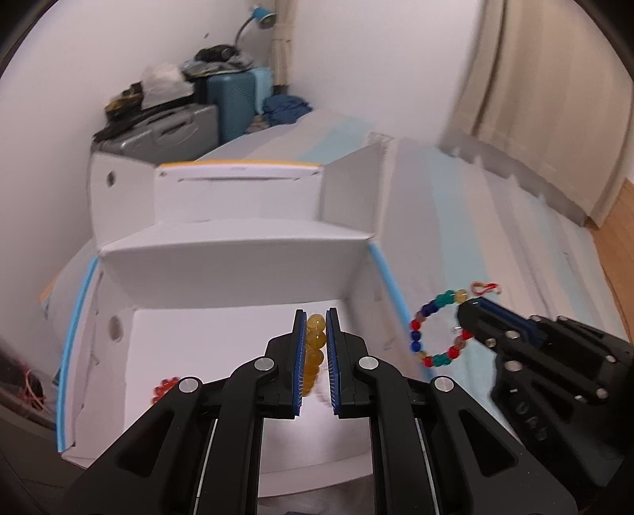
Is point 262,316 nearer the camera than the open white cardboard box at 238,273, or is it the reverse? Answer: That would be the open white cardboard box at 238,273.
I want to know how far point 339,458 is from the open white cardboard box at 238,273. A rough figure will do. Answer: Best guess: 25 cm.
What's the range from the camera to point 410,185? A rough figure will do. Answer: Depth: 72 cm.
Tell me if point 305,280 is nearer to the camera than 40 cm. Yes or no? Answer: yes
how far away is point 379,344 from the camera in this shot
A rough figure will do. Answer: 26 cm.
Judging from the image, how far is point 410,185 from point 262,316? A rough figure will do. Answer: My estimate is 63 cm.
